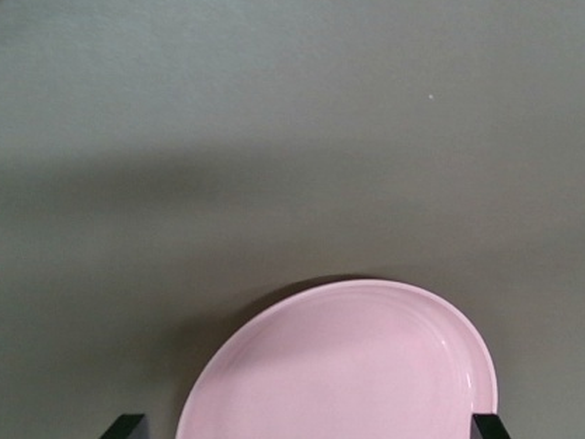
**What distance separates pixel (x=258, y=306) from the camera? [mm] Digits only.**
314

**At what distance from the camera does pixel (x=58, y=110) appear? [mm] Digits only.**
268

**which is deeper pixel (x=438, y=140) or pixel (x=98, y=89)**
pixel (x=438, y=140)

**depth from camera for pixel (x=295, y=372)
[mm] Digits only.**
326

